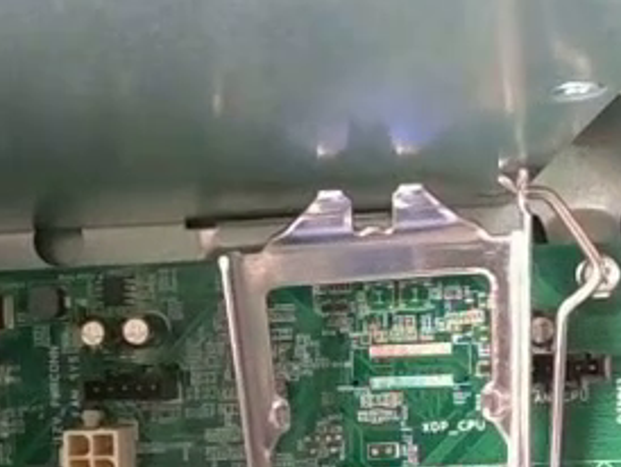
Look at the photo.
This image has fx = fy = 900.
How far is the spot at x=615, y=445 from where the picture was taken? approximately 0.158 m
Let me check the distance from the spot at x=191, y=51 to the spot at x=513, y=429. approximately 0.091 m
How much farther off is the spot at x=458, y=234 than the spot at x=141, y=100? approximately 0.041 m
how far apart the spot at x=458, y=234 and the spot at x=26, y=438 approximately 0.089 m
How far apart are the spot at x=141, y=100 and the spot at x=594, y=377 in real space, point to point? approximately 0.094 m
